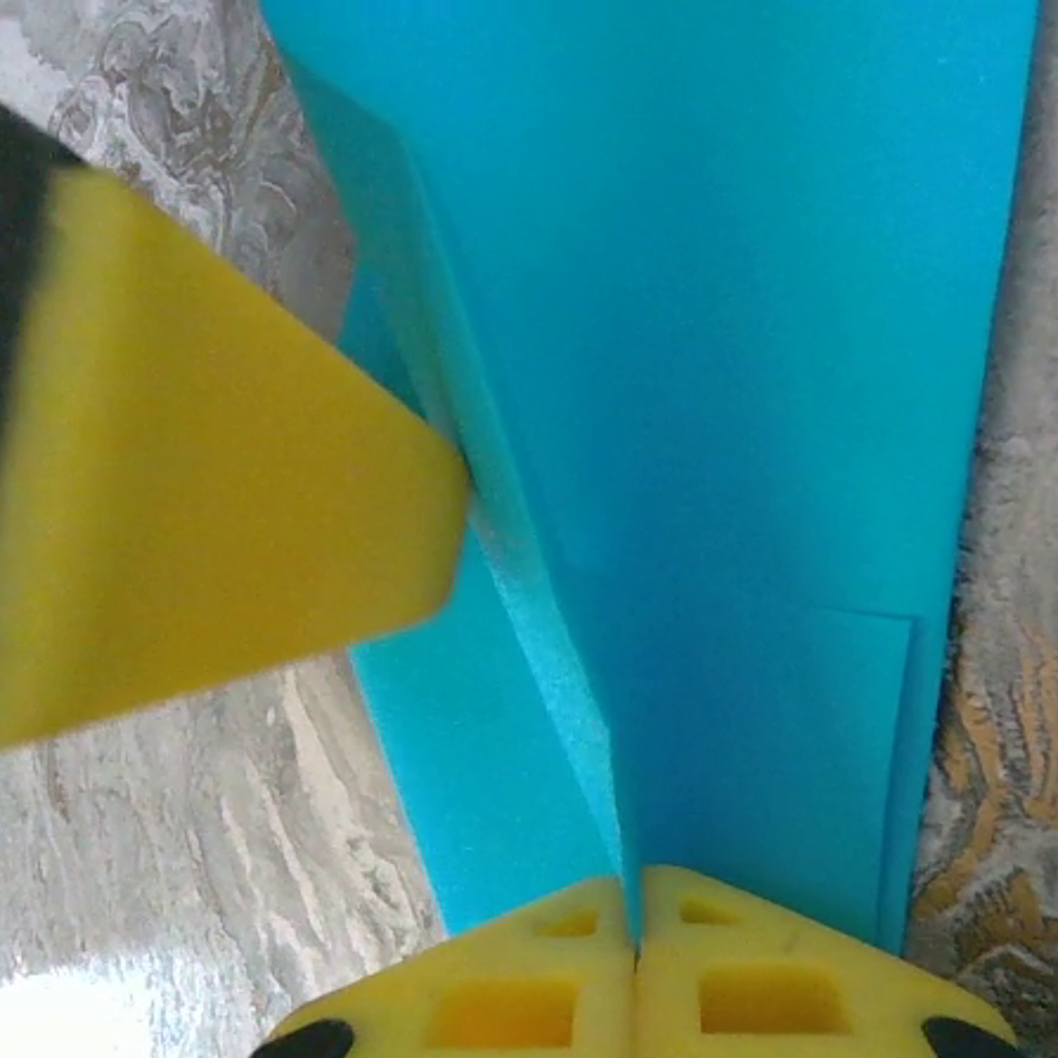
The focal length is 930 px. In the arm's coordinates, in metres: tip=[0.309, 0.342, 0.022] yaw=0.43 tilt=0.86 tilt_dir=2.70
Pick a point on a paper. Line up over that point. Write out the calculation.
Paper: at (768, 334)
Where the gripper would land: (666, 911)
Offset right in the picture ≈ 0.018 m
Offset up in the picture ≈ 0.058 m
Picture right, in the arm's axes = (cos(yaw), sin(yaw)) = (cos(0.43), sin(0.43)) = (0.909, 0.417)
Picture up, in the arm's axes = (-sin(yaw), cos(yaw)) = (-0.417, 0.909)
Move = offset right · picture right + offset up · picture up = 0.018 · (0.909, 0.417) + 0.058 · (-0.417, 0.909) = (-0.008, 0.060) m
Goal = tip + move = (0.309, 0.342) + (-0.008, 0.060) = (0.301, 0.402) m
Distance to move = √((-0.008)² + 0.060²) = 0.061 m
Already lined up (within 0.02 m)? 0.061 ≥ 0.02, so no
